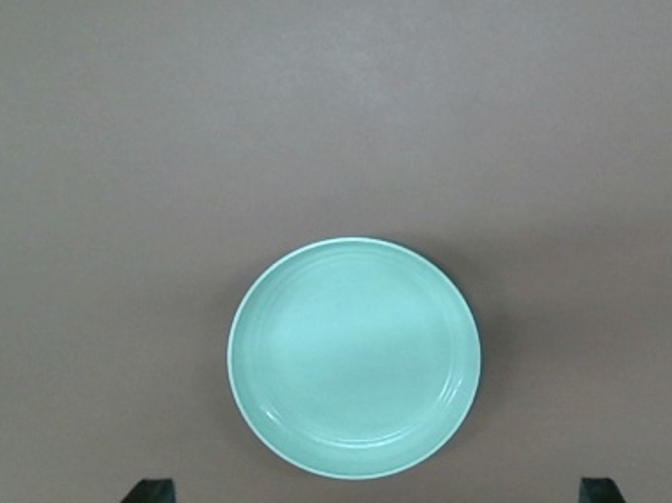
Question: I'm about to grab the green plate @ <352, 359>. How wide is it?
Answer: 7.8 in.

Question: Please tell me the depth of the green plate @ <352, 359> as seen from the camera.
Answer: 21.8 in.

